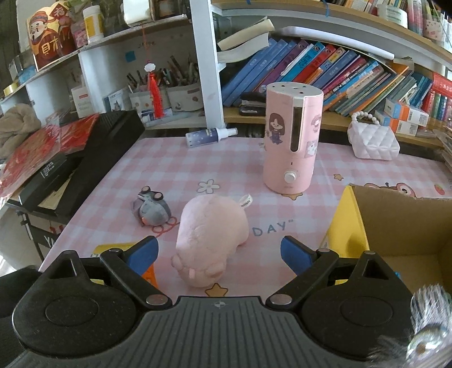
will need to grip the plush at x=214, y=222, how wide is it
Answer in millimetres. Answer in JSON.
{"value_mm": 66}

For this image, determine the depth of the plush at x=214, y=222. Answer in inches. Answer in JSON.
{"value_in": 8.7}

